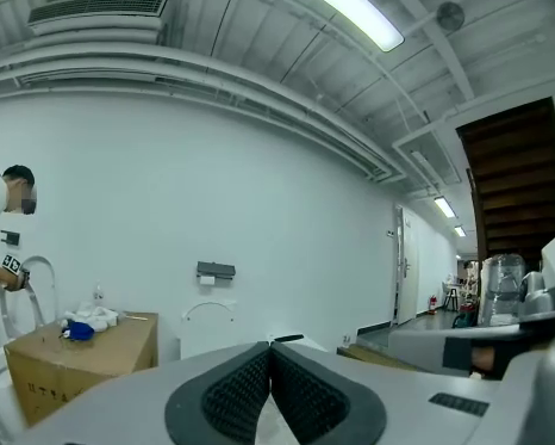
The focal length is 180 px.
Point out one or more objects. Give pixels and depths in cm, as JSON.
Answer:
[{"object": "raised lid", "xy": [207, 325], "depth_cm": 94.2}]

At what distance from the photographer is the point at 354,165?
2.441 m

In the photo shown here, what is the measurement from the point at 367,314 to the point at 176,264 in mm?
2335

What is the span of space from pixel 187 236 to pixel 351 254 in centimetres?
179.7

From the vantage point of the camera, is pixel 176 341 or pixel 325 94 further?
pixel 325 94

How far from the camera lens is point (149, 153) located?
1.231 meters

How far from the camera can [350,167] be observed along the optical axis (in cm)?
238.5

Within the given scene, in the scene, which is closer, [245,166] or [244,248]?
[244,248]

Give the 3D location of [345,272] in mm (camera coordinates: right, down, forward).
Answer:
(806, 565, 1982)

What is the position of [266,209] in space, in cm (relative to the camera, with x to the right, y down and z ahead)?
(-10.1, -11.9, 162.4)

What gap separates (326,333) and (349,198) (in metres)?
1.632

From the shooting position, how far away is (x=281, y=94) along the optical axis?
4.718ft

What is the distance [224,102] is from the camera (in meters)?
1.591

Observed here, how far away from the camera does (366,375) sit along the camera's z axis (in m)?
0.057

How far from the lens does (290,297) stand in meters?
1.574

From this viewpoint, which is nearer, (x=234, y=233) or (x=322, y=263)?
(x=234, y=233)

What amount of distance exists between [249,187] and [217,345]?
49.69 inches

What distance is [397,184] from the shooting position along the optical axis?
9.544ft
